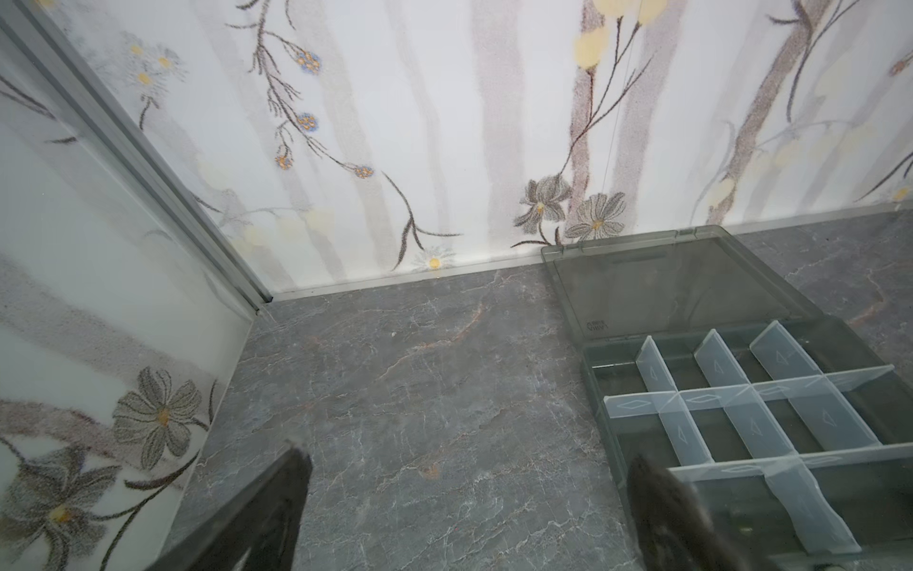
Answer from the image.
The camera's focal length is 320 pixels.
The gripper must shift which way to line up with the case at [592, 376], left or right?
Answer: right
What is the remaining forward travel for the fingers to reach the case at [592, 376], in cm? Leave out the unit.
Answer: 20.4
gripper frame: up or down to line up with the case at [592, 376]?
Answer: down
